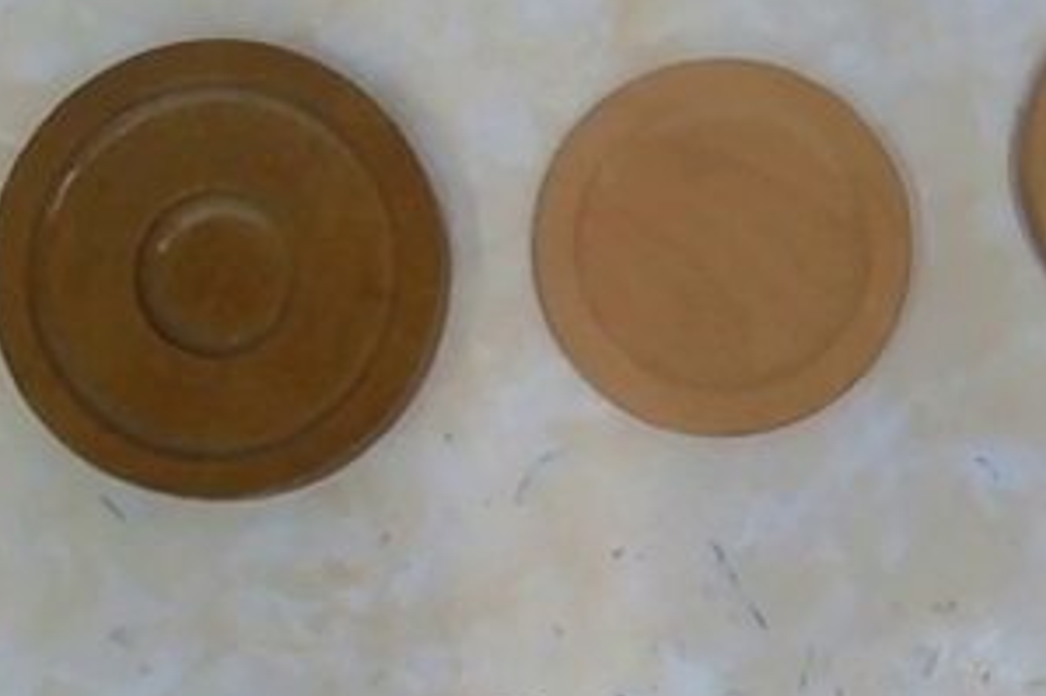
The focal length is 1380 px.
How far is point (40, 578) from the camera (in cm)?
33.1
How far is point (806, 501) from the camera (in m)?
0.328
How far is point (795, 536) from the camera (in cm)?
32.7
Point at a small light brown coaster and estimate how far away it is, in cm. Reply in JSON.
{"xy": [718, 211], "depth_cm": 32.5}
